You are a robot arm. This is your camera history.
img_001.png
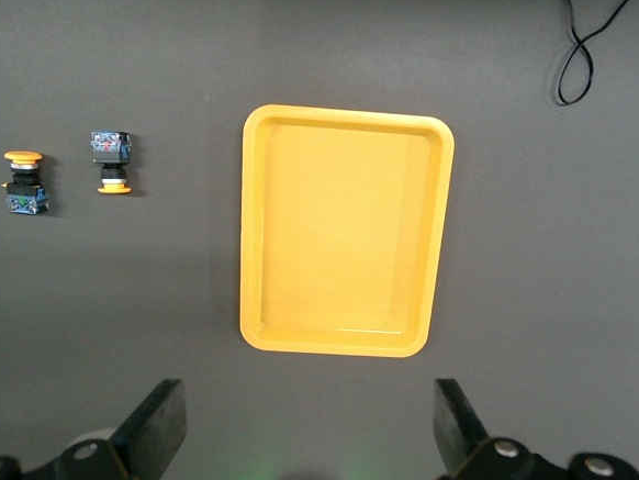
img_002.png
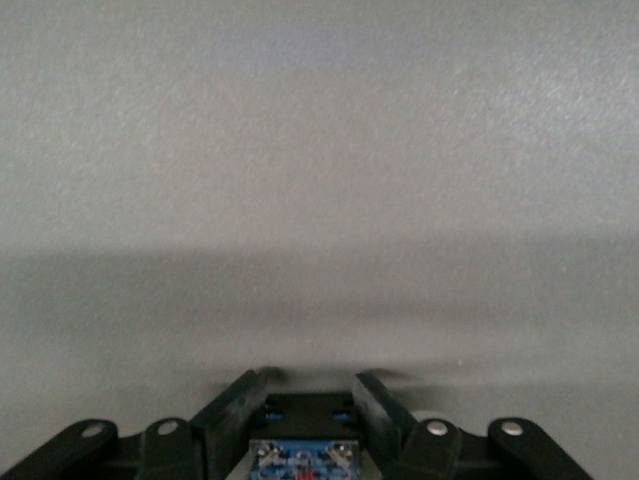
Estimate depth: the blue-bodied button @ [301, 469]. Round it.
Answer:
5 inches.
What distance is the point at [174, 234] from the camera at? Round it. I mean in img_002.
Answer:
6 inches.
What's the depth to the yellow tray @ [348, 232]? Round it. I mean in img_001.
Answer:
23 inches.
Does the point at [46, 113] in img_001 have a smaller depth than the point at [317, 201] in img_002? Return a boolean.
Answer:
False
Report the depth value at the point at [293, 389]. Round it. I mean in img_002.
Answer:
6 inches.
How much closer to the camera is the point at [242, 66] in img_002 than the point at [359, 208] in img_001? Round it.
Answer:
17 inches.
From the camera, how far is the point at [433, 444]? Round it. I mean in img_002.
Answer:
4 inches.
